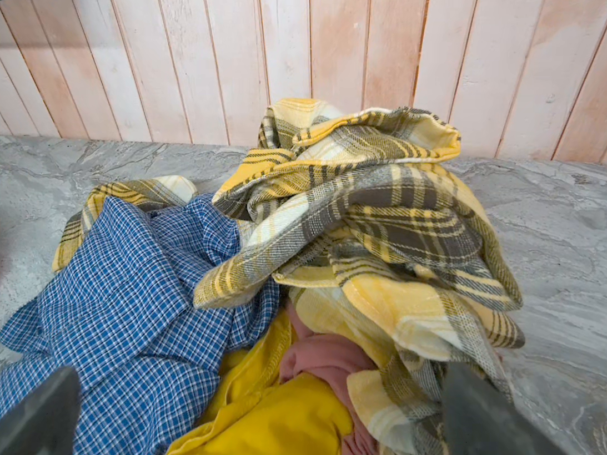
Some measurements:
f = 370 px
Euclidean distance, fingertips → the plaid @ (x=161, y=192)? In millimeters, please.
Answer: 381 mm
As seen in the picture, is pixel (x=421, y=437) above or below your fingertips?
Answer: below
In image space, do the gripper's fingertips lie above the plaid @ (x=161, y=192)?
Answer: no
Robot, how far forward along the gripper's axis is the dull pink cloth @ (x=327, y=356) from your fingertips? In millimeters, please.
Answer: 103 mm
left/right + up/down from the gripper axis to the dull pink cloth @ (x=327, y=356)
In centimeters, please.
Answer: right by 4.6 cm, down by 12.1 cm
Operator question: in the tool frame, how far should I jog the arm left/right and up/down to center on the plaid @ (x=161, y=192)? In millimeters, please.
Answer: left by 117 mm, down by 136 mm
